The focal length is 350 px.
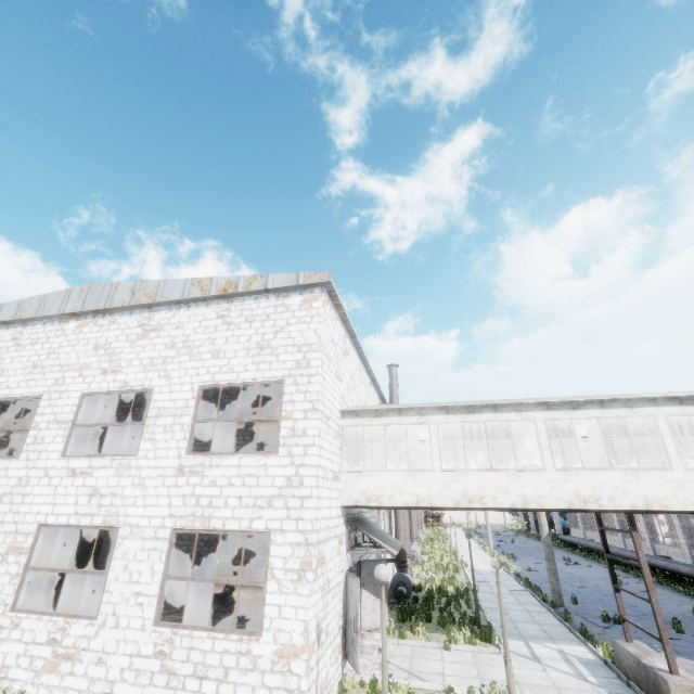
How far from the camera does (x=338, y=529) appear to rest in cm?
1069

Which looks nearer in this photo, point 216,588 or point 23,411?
point 216,588

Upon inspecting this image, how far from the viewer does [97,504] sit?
10023mm

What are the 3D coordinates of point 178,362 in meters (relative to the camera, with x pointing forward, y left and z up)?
(11.41, 5.54, -0.52)

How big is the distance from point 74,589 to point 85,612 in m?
1.15

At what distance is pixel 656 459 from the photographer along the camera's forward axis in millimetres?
25250

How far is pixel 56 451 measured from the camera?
1106 centimetres

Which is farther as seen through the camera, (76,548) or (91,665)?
(76,548)

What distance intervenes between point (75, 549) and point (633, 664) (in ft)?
82.8

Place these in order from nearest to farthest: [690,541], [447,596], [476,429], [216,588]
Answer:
[476,429] < [216,588] < [447,596] < [690,541]

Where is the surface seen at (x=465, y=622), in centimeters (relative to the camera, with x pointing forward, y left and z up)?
(1461, -500, -1162)

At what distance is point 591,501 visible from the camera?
9.62 metres

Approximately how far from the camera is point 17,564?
9820mm

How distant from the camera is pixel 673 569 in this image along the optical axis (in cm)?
2134

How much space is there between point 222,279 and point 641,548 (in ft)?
48.9

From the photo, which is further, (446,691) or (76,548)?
(76,548)

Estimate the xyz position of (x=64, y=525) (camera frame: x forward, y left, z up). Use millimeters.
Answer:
(10031, 8166, -5157)

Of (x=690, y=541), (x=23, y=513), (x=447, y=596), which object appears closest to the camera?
(x=23, y=513)

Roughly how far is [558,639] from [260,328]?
624 inches

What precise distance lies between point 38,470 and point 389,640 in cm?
1312

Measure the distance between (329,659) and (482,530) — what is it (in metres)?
64.6

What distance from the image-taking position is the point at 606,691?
30.9 ft

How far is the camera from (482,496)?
10.3m
